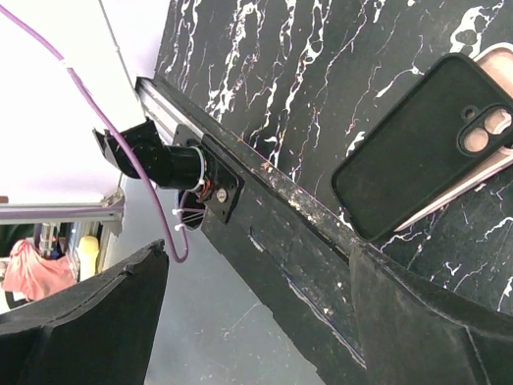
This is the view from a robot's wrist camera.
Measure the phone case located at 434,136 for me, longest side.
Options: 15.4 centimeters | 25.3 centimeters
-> 15.4 centimeters
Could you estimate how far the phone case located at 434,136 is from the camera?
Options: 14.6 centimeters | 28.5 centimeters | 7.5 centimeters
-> 28.5 centimeters
